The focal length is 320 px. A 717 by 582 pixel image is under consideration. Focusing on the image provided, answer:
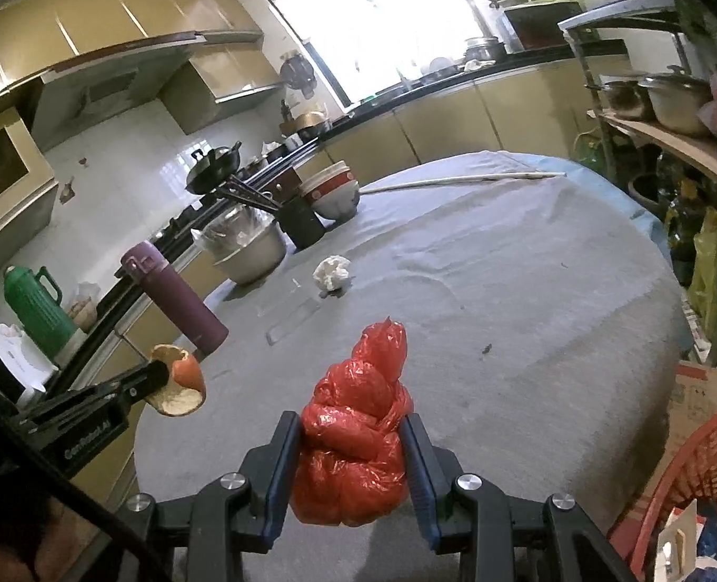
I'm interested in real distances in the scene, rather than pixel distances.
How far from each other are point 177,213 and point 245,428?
1454mm

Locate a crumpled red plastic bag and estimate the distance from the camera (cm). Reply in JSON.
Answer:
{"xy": [357, 438], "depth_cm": 10.3}

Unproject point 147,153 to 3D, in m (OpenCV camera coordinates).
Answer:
(-1.049, -0.742, 1.287)

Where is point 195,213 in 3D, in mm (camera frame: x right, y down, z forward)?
(-633, -321, 1136)

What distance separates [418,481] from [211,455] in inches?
11.94

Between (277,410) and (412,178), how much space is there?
0.582 m

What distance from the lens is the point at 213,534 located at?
48mm

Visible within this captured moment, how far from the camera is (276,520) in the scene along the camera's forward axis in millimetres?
63

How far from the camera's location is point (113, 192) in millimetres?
1113

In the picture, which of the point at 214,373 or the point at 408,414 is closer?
the point at 408,414

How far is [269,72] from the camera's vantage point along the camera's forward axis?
1.789m

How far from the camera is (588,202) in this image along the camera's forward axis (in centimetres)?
29.5

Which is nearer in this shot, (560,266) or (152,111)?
(560,266)

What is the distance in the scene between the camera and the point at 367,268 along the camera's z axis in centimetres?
45.0

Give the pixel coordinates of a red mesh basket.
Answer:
(699, 469)

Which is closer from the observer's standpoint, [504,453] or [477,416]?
[504,453]

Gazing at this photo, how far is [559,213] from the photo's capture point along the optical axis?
12.80 inches

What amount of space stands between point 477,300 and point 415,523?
0.202 metres

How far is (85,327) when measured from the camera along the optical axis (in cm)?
75.7
